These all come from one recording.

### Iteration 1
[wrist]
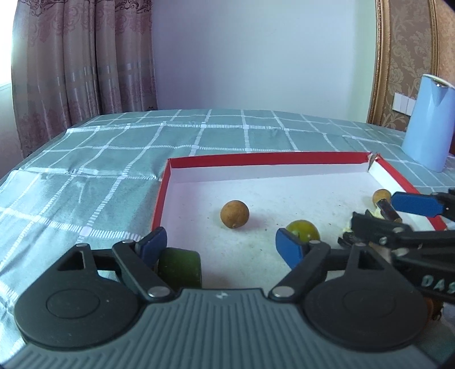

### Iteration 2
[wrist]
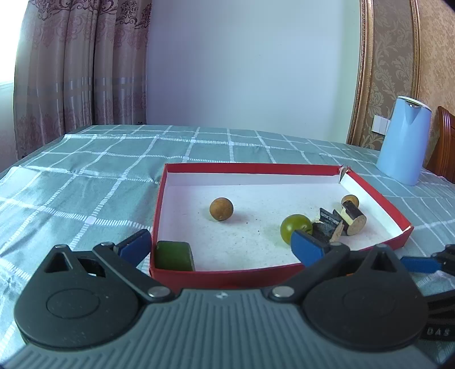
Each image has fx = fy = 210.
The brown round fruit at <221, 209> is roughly one inch across.
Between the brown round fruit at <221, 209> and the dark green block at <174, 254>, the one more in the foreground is the dark green block.
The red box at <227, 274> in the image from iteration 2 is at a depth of five inches.
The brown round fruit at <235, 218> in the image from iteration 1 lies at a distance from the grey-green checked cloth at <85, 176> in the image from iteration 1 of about nine inches.
